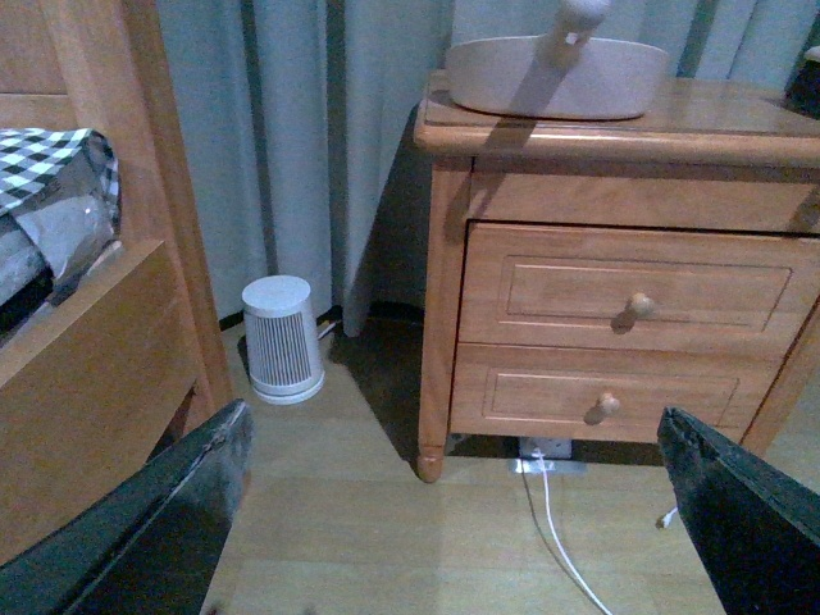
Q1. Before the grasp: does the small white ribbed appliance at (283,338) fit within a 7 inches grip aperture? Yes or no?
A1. yes

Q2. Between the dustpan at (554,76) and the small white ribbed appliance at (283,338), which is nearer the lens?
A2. dustpan

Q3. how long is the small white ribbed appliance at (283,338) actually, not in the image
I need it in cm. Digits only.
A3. 21.9

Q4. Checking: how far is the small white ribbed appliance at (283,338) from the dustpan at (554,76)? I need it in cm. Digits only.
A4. 57.0

